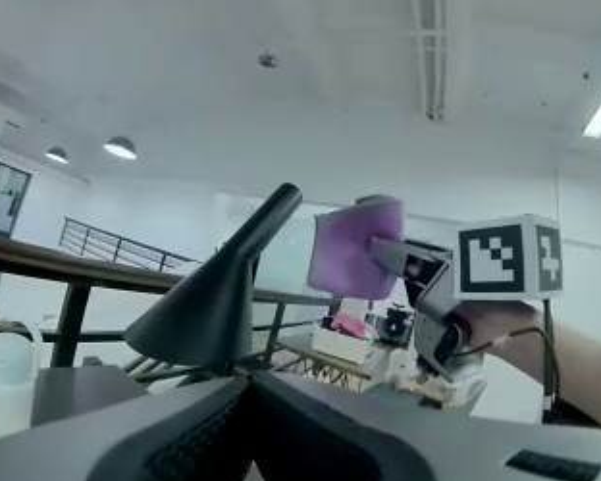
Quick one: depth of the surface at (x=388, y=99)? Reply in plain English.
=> Depth: 3.46 meters.
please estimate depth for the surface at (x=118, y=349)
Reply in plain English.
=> I'd say 2.47 meters.
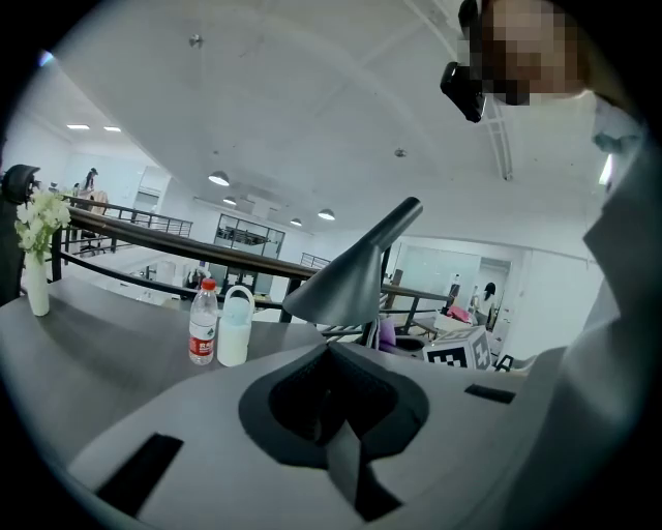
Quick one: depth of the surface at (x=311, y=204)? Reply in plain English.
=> Depth: 5.64 meters.
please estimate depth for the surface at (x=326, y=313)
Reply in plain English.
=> I'd say 0.18 meters.
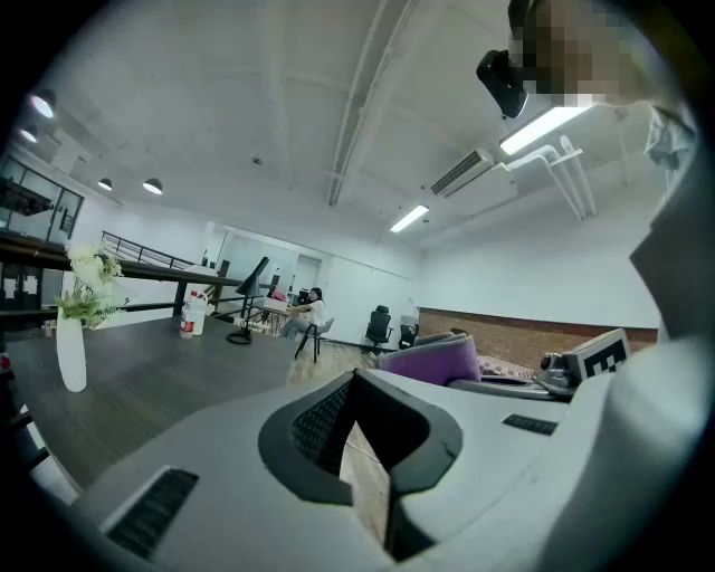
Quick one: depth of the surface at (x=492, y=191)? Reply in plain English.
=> Depth: 1.70 meters.
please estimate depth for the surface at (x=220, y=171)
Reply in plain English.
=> I'd say 3.11 meters.
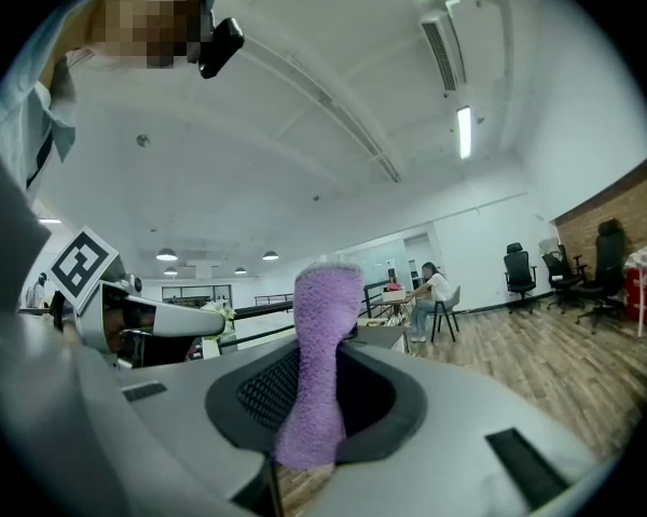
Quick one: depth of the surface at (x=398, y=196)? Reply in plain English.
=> Depth: 3.70 meters.
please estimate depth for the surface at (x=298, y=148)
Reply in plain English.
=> I'd say 2.63 meters.
